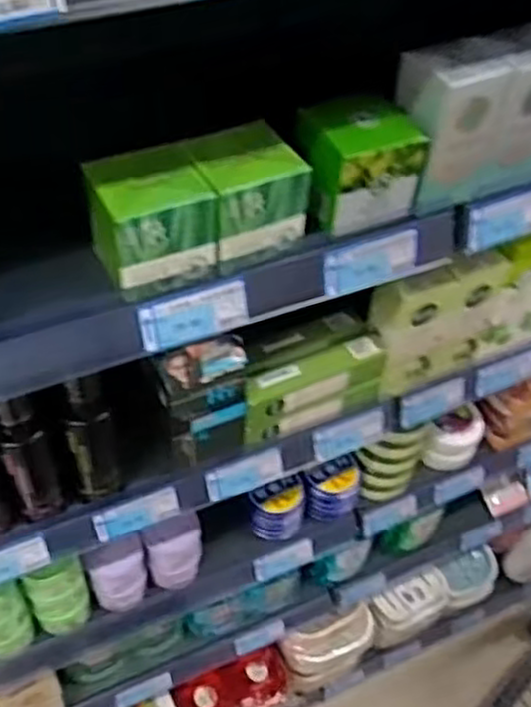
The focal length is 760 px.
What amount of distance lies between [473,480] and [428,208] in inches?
23.94

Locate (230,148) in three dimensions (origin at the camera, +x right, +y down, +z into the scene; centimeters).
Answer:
(-2.5, -14.5, 53.9)

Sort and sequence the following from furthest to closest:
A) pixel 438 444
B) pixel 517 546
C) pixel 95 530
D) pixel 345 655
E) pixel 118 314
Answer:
pixel 517 546 → pixel 345 655 → pixel 438 444 → pixel 95 530 → pixel 118 314

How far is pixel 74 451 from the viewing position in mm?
642

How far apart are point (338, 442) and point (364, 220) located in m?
0.295

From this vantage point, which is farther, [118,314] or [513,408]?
[513,408]

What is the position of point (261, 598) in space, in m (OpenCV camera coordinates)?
(-0.007, 0.389, 1.182)

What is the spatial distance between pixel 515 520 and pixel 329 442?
76.6 cm

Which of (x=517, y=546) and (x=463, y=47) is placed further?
(x=517, y=546)

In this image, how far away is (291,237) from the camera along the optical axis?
56.8cm

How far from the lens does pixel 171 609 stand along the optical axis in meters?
1.076

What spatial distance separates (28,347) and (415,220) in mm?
319

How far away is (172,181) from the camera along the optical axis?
51.1 cm

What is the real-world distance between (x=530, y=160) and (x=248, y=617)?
0.835 metres

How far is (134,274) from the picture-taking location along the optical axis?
0.512 meters

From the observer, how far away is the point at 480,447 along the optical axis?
1085 mm

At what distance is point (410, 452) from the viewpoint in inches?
39.39

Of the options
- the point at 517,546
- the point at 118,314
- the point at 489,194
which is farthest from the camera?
the point at 517,546

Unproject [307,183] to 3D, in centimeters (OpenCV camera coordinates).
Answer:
(2.9, -11.9, 53.8)

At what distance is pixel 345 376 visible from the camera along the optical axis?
750mm

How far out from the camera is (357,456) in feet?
3.232

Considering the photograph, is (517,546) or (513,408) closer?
(513,408)

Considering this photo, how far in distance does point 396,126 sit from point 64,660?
84.9cm
